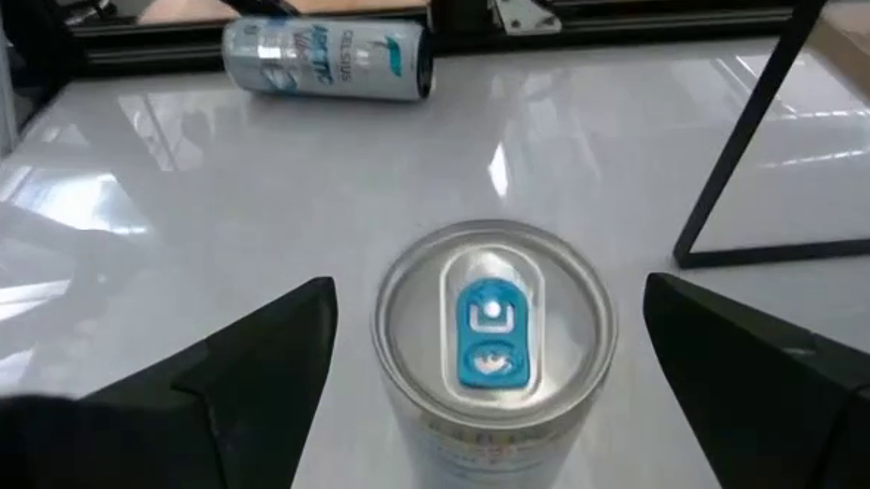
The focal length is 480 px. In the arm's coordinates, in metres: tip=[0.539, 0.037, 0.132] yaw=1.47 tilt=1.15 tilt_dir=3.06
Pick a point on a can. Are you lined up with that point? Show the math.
Can: pixel (292, 55)
Going straight down, the gripper lands at: (492, 303)
Offset right in the picture ~ -0.130 m
Offset up in the picture ~ 0.277 m
Picture right, in the arm's axes = (cos(yaw), sin(yaw)) = (cos(1.47), sin(1.47)) = (0.101, 0.995)
Picture up, in the arm's axes = (-sin(yaw), cos(yaw)) = (-0.995, 0.101)
Move = offset right * picture right + offset up * picture up = -0.130 * (0.101, 0.995) + 0.277 * (-0.995, 0.101) = (-0.289, -0.101) m
New position = tip + move = (0.539, 0.037) + (-0.289, -0.101) = (0.250, -0.064) m
Distance to move = sqrt((-0.289)**2 + (-0.101)**2) = 0.306 m
Lined up (within 0.02 m)? 0.306 >= 0.02, so no
